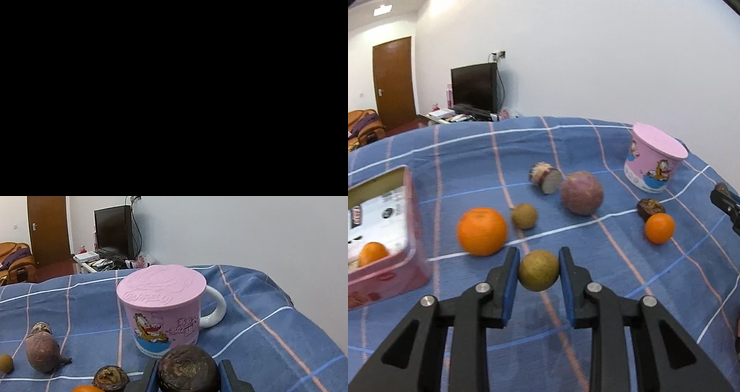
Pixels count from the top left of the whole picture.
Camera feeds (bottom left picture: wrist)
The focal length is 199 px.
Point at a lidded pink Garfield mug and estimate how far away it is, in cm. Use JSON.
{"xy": [163, 311], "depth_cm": 19.2}
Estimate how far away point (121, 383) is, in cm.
17.8
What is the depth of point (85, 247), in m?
2.877
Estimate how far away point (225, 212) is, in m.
0.899
